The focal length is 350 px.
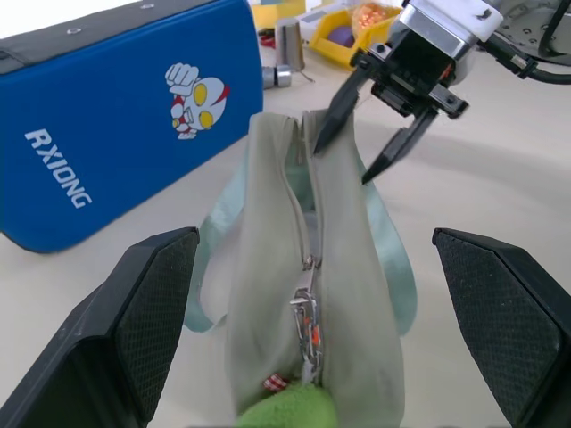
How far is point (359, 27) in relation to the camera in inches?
25.15

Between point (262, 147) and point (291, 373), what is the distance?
141 mm

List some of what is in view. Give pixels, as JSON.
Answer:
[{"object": "metal clasp", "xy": [304, 311]}]

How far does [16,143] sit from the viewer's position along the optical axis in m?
0.300

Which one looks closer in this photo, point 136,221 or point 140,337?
point 140,337

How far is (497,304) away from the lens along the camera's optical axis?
0.240 ft

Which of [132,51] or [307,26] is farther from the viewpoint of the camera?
[307,26]

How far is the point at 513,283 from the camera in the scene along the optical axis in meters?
0.068

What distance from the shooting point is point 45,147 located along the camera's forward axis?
0.318 meters

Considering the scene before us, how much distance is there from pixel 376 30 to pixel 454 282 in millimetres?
648

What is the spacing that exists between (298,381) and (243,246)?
0.225ft

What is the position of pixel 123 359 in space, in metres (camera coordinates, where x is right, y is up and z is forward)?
(-0.028, -0.025, 0.061)

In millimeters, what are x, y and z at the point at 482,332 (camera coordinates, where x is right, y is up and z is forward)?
(44, -26, 78)

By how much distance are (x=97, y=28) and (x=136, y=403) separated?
389 millimetres

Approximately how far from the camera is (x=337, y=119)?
239mm

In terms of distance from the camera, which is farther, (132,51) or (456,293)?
(132,51)

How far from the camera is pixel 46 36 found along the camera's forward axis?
1.105 feet

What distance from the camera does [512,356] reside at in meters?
0.068
